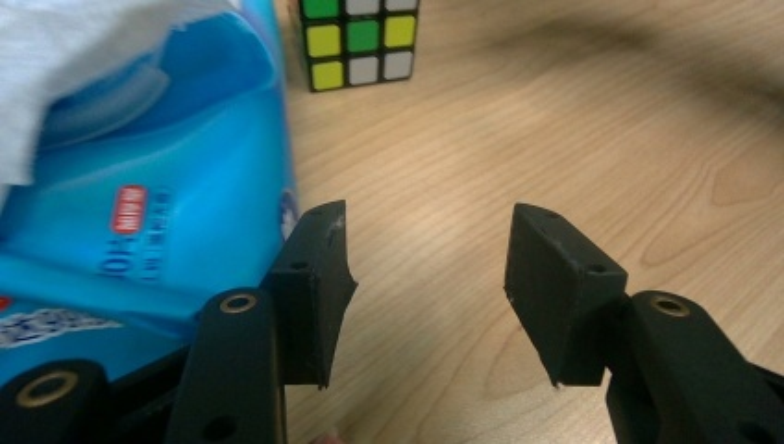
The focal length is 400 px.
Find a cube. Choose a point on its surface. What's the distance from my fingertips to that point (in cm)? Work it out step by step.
Where the fingertips would meet: at (426, 249), depth: about 11.4 cm
Cube: at (357, 32), depth: about 18.9 cm
Ahead = object depth - fingertip depth = 18.9 - 11.4 = 7.5 cm
Right of the fingertips: about -2.6 cm
Down from the fingertips: about -9.7 cm
Straight-line distance = sqrt(ahead^2 + right^2 + down^2) = sqrt(7.5^2 + (-2.6)^2 + (-9.7)^2) = 12.5 cm
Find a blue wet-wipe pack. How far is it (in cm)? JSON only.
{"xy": [150, 221], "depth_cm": 9.3}
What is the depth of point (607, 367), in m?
0.08
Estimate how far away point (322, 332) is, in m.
0.08
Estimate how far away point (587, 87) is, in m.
0.23
